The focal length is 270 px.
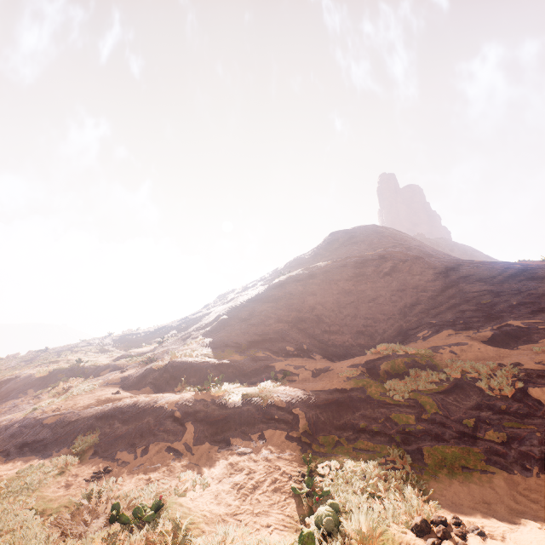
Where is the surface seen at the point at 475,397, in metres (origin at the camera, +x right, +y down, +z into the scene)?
(4.73, 2.91, 6.35)

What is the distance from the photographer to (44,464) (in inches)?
279

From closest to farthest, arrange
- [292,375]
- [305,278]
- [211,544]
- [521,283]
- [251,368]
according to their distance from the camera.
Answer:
[211,544]
[292,375]
[251,368]
[521,283]
[305,278]

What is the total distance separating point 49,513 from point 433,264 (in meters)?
19.1

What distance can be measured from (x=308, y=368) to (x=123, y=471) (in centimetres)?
637

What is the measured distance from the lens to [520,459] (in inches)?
191

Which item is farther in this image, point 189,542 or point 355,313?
point 355,313

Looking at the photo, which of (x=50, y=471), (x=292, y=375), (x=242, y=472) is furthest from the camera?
(x=292, y=375)

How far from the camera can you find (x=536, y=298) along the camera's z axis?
11.0 meters

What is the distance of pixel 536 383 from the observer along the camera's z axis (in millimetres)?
6203

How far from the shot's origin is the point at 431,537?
353 centimetres

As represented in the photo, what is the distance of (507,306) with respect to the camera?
37.1 feet

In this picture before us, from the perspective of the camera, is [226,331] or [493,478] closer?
[493,478]

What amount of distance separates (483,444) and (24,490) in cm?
948

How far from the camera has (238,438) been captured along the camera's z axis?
665 centimetres

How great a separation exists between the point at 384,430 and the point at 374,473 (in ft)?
4.36

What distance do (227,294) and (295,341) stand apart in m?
28.4

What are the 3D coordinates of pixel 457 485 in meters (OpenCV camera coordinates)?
(3.07, 3.53, 4.52)

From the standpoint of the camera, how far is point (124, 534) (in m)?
4.07

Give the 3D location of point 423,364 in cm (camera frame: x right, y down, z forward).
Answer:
(462, 282, 833)

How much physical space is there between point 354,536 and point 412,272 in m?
15.5

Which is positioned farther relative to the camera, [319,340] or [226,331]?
[226,331]

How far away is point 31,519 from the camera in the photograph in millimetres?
4660
